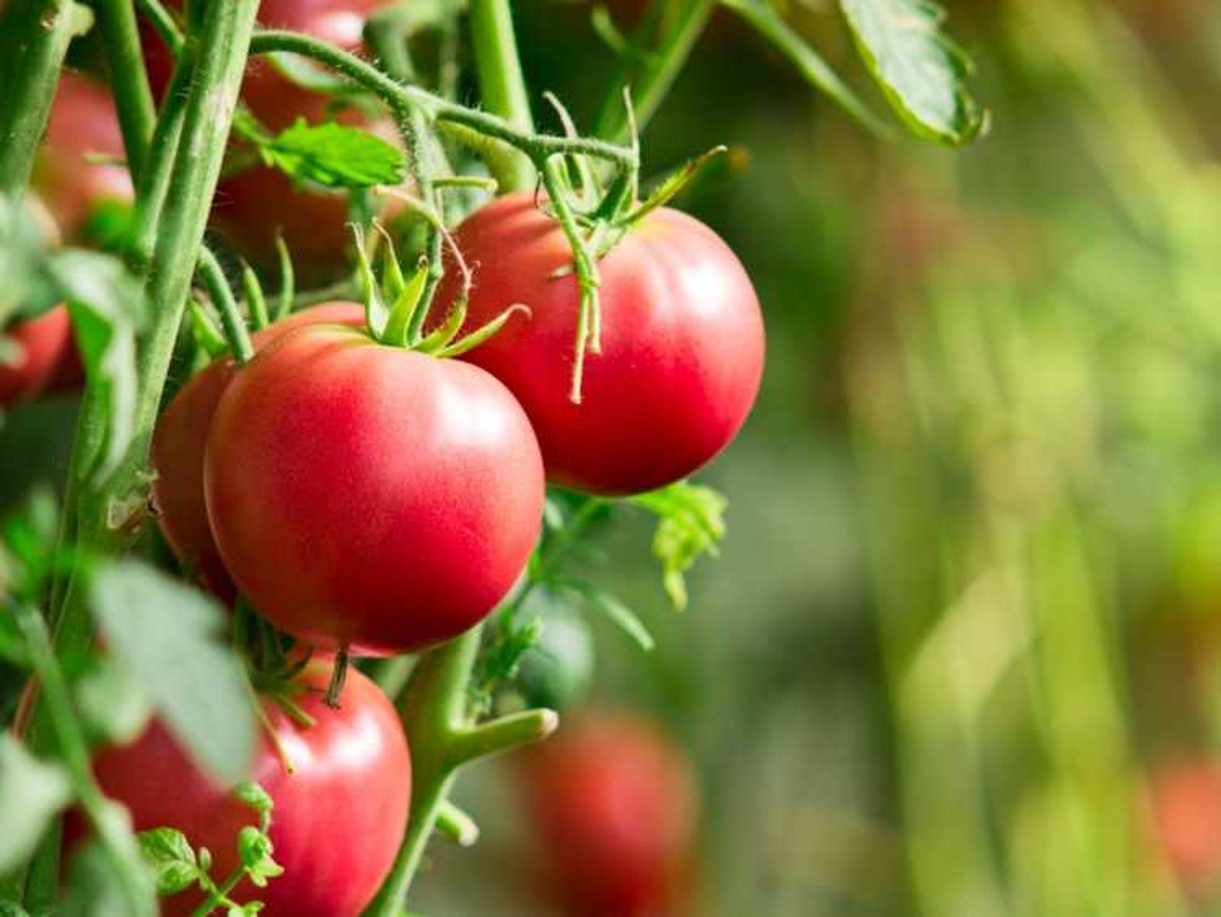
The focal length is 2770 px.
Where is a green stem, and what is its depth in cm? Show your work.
Position in the image: (440, 105)
Opposite edges: (254, 36), (632, 166)
Size in the image = √((632 - 254)² + (166 - 36)²) = 400 px
Physical size ≈ 9.1 cm
Depth = focal length × physical size / size in the image = 2770 × 9.1 / 400 = 63.0 cm
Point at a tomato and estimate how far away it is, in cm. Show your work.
Position in the image: (370, 492)
Opposite edges: (214, 421), (523, 561)
Size in the image = √((523 - 214)² + (561 - 421)²) = 339 px
Physical size ≈ 7.6 cm
Depth = focal length × physical size / size in the image = 2770 × 7.6 / 339 = 62.1 cm
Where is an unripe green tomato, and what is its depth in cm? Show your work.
Position in the image: (555, 653)
Opposite edges: (555, 709), (557, 593)
Size in the image = √((557 - 555)² + (709 - 593)²) = 116 px
Physical size ≈ 3.3 cm
Depth = focal length × physical size / size in the image = 2770 × 3.3 / 116 = 78.8 cm
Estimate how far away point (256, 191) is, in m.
0.76
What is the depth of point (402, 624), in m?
0.62
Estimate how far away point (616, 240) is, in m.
0.67
